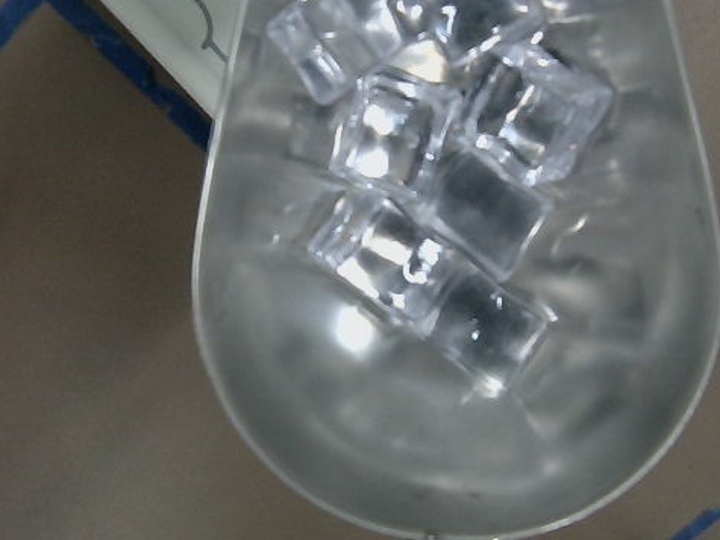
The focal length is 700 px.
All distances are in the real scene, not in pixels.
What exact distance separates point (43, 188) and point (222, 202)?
16.5 centimetres

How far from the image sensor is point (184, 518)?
34.3cm

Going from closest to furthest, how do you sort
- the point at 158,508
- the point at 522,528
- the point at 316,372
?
1. the point at 522,528
2. the point at 316,372
3. the point at 158,508

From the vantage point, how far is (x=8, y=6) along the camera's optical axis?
10.55 inches

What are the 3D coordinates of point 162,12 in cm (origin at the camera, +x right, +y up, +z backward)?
(-7.5, 9.7, -27.0)

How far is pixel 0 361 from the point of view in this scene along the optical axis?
313mm

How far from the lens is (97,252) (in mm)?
300

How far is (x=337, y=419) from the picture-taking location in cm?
14.5

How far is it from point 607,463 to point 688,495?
26.4cm

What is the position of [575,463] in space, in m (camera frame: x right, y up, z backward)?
(0.043, -0.039, -0.139)

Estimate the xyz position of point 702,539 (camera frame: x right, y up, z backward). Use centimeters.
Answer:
(18.4, -14.5, -36.7)

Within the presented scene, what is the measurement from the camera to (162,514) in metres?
0.342

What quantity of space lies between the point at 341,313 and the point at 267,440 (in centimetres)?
3.4

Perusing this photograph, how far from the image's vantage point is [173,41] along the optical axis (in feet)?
0.895

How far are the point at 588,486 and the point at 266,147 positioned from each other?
10.3 cm

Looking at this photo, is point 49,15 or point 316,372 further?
point 49,15

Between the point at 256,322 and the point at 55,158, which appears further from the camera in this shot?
the point at 55,158

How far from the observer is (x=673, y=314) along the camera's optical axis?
0.148 meters

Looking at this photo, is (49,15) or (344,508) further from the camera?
(49,15)

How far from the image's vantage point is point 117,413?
1.063 ft

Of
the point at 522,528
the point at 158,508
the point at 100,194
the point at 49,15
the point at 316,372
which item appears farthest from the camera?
the point at 158,508

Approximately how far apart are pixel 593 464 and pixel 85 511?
27.9 cm

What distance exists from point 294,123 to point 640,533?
30.7cm
